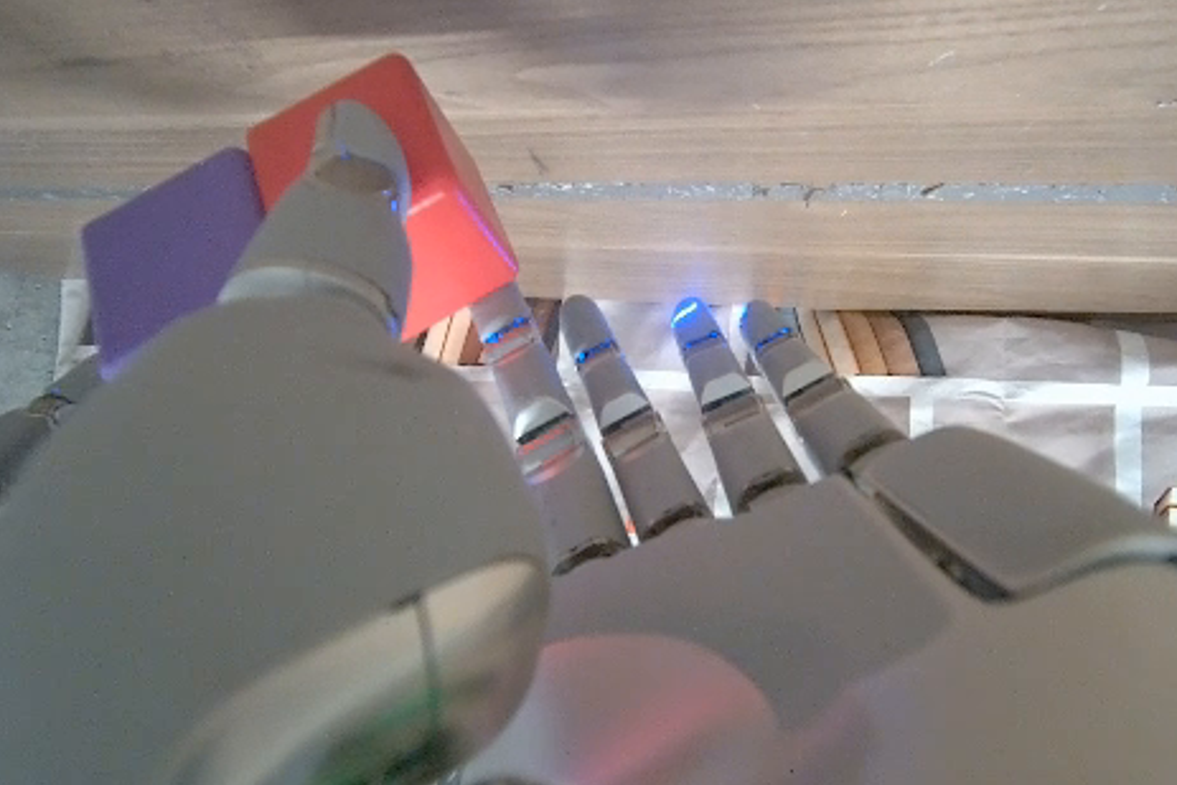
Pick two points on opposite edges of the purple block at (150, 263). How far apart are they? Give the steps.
True size ≈ 3.8 cm
Opposite edges: (90, 298), (260, 202)
Apparent size = √((260 - 90)² + (298 - 202)²) = 195 px
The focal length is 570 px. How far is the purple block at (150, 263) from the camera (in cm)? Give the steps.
Distance = focal length · true size / apparent size = 570 · 3.8 / 195 = 11.1 cm
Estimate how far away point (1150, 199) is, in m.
0.270
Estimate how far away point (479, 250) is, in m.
0.133
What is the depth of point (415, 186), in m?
0.116
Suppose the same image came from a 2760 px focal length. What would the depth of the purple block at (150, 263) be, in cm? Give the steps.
Distance = focal length · true size / apparent size = 2760 · 3.8 / 195 = 53.8 cm
